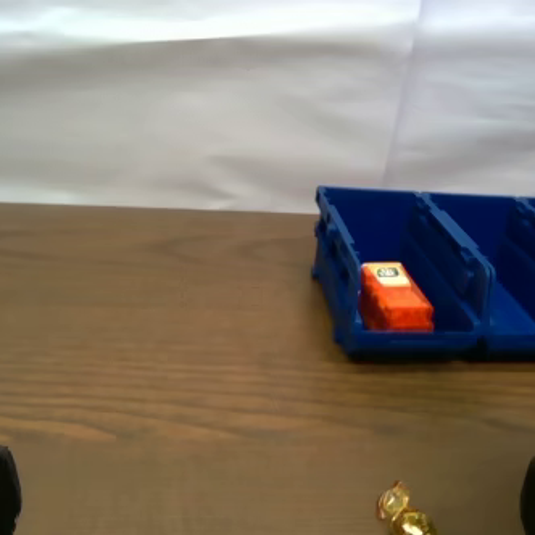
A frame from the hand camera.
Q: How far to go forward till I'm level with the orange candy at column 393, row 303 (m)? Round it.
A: About 0.28 m.
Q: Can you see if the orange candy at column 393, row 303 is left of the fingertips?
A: Nope.
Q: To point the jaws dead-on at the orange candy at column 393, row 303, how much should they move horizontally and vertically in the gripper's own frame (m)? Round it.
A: 0.08 m to the right; 0.11 m down.
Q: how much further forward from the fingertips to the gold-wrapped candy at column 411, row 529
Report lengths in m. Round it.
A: About 0.12 m.
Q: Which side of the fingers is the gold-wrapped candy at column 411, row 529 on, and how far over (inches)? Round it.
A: 3 in to the right.
